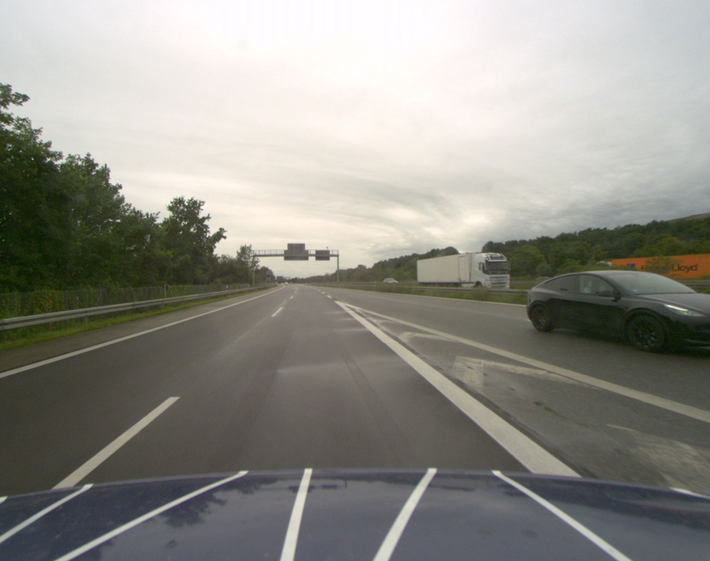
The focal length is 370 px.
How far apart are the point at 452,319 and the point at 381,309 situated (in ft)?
16.6

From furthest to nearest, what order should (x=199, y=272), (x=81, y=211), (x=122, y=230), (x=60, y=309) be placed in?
(x=199, y=272), (x=122, y=230), (x=81, y=211), (x=60, y=309)

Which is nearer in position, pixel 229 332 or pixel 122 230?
pixel 229 332

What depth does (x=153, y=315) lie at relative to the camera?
18405mm

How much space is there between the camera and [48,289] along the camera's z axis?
15500mm

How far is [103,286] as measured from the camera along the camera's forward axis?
19993 millimetres

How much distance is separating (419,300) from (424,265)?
2595 cm

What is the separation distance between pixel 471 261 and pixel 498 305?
26.9 metres

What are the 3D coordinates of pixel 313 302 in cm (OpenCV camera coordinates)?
(-304, 153, 2546)

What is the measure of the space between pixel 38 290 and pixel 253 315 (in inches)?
389

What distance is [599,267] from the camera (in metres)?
40.7

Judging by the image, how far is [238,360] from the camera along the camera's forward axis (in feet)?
25.8

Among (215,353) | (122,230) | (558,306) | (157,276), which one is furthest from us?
(157,276)

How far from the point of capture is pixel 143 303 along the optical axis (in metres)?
18.3

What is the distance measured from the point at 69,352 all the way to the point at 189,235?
3252 centimetres

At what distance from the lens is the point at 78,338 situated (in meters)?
11.3

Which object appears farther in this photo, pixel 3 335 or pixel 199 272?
pixel 199 272

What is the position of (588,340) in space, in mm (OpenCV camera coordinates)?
(5439, 1421, 9468)

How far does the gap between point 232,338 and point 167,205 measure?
117ft

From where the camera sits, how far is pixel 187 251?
3803cm

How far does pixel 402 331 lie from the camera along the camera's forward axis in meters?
11.3

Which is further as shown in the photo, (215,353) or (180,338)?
(180,338)

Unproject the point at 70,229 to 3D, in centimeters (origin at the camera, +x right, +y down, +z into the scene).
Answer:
(-1410, -251, 1647)
